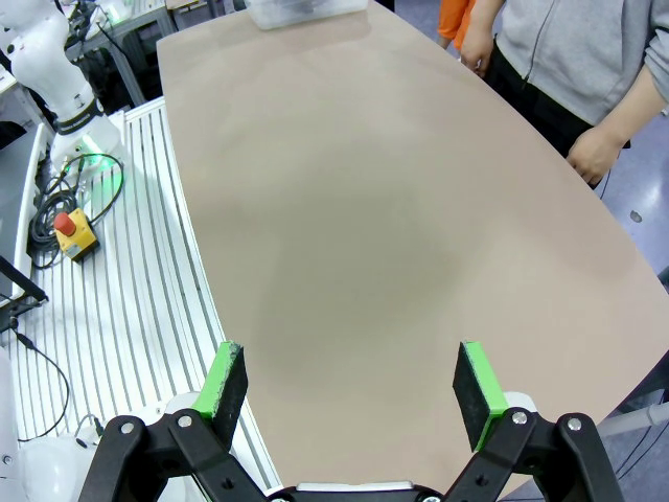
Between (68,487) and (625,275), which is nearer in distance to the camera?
(68,487)

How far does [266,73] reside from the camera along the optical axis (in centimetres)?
69.1

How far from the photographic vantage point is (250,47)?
75.5 cm

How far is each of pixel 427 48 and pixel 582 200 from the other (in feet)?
1.55

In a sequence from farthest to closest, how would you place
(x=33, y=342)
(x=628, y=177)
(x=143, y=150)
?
(x=628, y=177) > (x=143, y=150) > (x=33, y=342)

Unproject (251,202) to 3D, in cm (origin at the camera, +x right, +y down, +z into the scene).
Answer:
(-12.0, -8.9, 52.8)

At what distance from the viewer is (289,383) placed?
0.40 metres

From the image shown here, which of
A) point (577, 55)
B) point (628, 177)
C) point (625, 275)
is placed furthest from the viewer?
point (628, 177)

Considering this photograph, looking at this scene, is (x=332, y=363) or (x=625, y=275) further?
(x=625, y=275)

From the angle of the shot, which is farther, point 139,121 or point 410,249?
point 139,121

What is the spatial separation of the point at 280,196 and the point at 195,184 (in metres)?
0.14

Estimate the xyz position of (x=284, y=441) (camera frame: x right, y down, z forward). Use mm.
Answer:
(-54, 190, 372)

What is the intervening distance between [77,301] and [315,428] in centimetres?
56.3

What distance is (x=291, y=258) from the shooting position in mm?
480

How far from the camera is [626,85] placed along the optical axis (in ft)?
1.62

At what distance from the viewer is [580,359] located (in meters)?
0.39

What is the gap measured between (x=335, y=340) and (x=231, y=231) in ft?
0.69

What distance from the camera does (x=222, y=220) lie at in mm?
515

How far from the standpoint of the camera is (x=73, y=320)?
0.61m

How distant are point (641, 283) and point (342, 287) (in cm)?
45.4

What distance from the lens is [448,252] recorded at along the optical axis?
474 mm

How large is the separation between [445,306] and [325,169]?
0.27 meters

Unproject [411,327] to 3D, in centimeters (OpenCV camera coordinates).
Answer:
(8.8, 7.4, 42.8)
